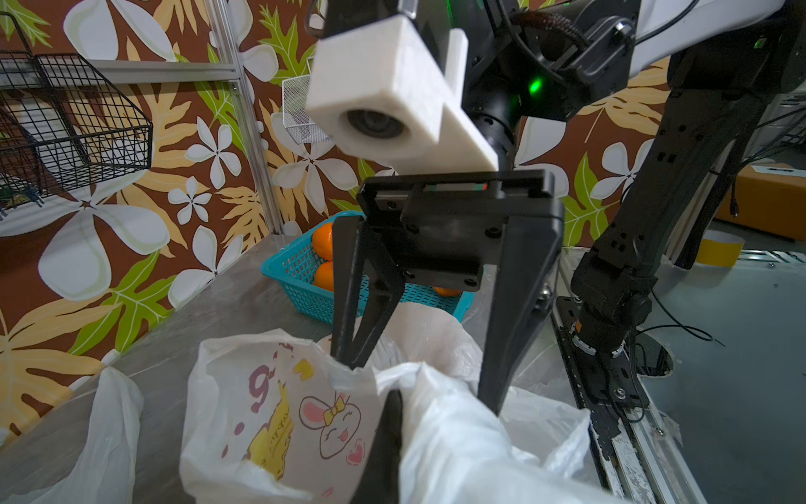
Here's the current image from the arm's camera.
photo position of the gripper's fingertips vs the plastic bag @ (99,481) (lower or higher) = Higher.
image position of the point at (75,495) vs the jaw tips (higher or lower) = Lower.
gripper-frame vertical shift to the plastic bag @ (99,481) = 25.9 cm down.
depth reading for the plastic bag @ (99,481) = 30.4 cm.
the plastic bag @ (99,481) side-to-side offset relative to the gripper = 32.6 cm to the left.
